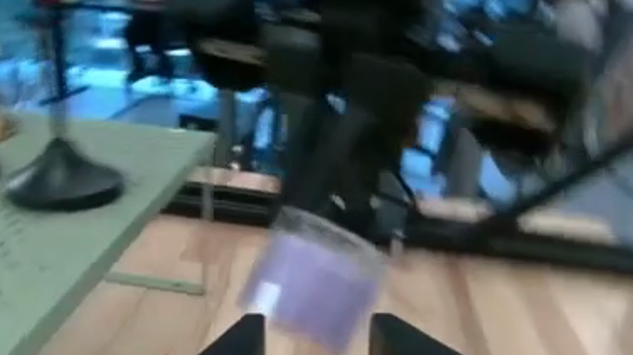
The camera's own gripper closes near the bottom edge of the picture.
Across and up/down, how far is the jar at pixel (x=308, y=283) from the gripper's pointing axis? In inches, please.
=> 0.1 inches to the right / 0.8 inches down.
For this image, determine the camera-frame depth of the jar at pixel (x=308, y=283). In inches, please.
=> 7.5 inches.
